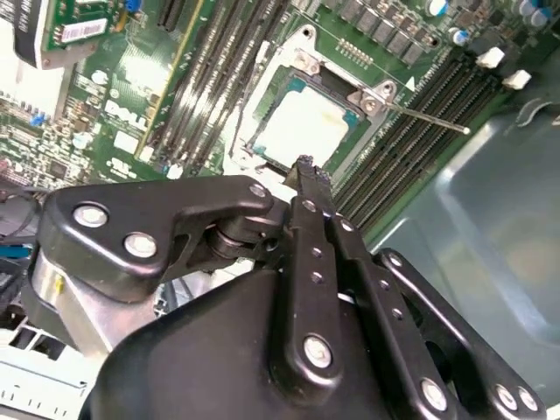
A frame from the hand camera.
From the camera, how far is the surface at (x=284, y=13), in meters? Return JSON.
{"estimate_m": 0.18}
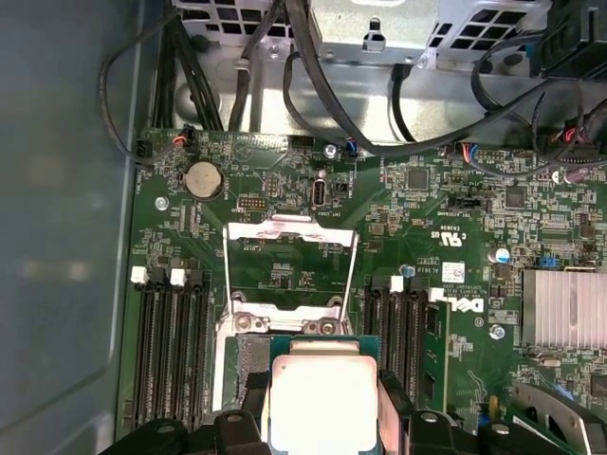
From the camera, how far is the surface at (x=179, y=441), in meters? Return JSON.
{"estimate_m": 0.10}
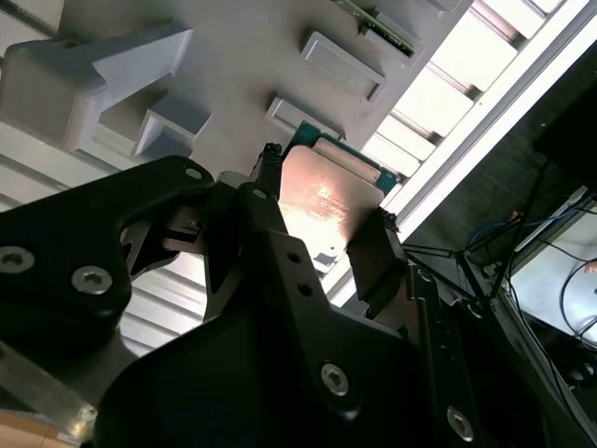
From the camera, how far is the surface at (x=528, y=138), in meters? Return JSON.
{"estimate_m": 1.13}
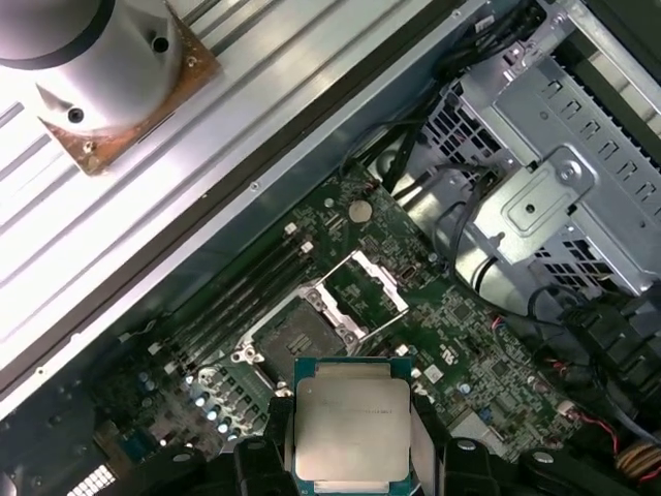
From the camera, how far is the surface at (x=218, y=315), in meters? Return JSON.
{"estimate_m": 0.35}
